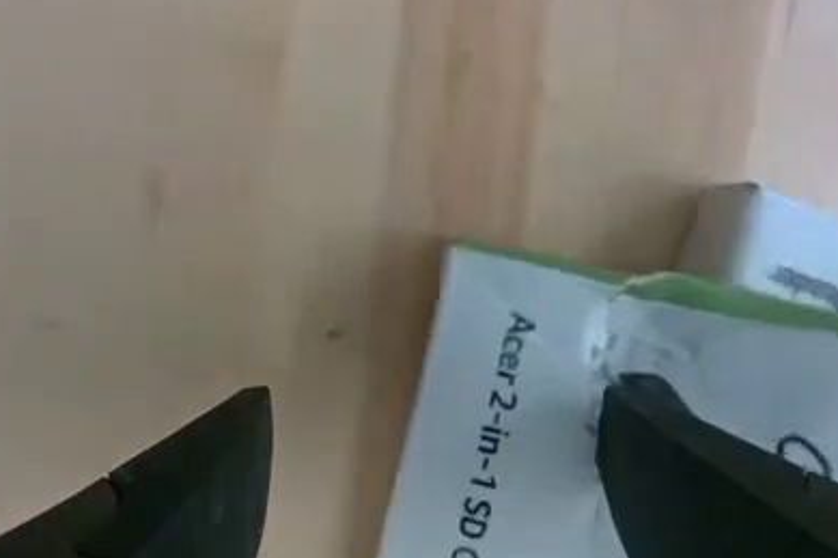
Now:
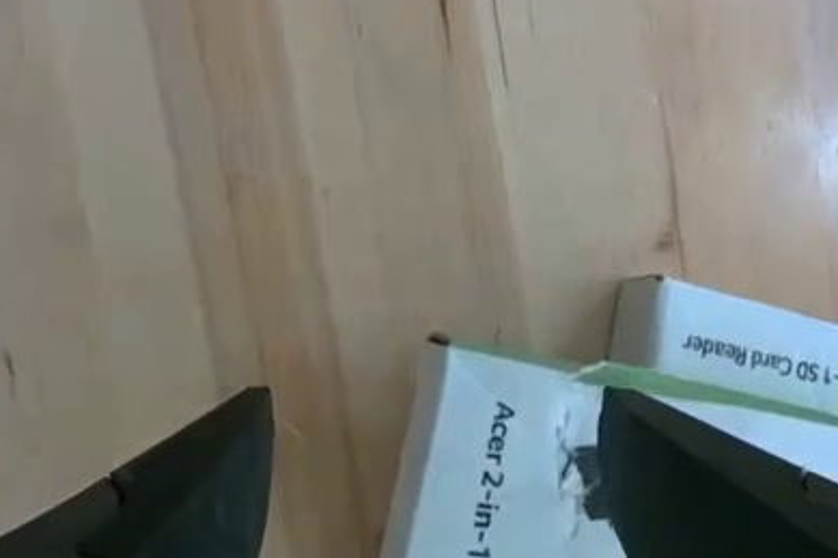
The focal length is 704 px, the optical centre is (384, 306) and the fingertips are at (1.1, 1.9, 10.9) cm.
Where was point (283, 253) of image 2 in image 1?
[489, 150]
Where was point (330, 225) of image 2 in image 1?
[549, 135]
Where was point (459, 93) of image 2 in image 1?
[735, 28]
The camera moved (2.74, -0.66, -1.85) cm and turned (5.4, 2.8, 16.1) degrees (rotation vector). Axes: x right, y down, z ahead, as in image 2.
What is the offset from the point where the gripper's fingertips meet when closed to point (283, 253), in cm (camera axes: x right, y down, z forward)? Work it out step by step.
Same point in image 1: (489, 150)
Lens distortion: small
Corrected for the turn = (489, 150) rotated by (-5.4, -2.8, -16.1) degrees = (416, 201)
Parallax in x = 416 - 283 = 133 px
Pixels from centre = 416 - 384 = 32 px
Depth = (focal length * move right - pixels from centre * move ahead) / parallax = (704 * 2.74 - 32 * (-1.85)) / 133 = (1928.96 - (-59.2)) / 133 = 1988.16 / 133 = 14.9 cm
Right of the camera = (x - centre x) * depth / focal length = (283 - 384) * 14.9 / 704 = -2.1 cm
Down from the camera = (y - centre y) * depth / focal length = (253 - 306) * 14.9 / 704 = -1.1 cm
Offset = (right, down, depth) - fingertips = (-2.1, -1.1, 14.9) - (1.1, 1.9, 10.9) = (-3.2, -3.0, 4.0) cm
Would the fingertips close on that exact spot? no
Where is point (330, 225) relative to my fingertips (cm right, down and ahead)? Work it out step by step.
Same point in image 1: (549, 135)
Lens distortion: small
Corrected for the turn = (549, 135) rotated by (-5.4, -2.8, -16.1) degrees = (468, 171)
Parallax in x = 468 - 330 = 138 px
Pixels from centre = 468 - 384 = 84 px
Depth = (focal length * move right - pixels from centre * move ahead) / parallax = (704 * 2.74 - 84 * (-1.85)) / 138 = (1928.96 - (-155.4)) / 138 = 2084.36 / 138 = 15.1 cm
Right of the camera = (x - centre x) * depth / focal length = (330 - 384) * 15.1 / 704 = -1.2 cm
Down from the camera = (y - centre y) * depth / focal length = (225 - 306) * 15.1 / 704 = -1.7 cm
Offset = (right, down, depth) - fingertips = (-1.2, -1.7, 15.1) - (1.1, 1.9, 10.9) = (-2.3, -3.6, 4.2) cm
Would the fingertips close on that exact spot? no
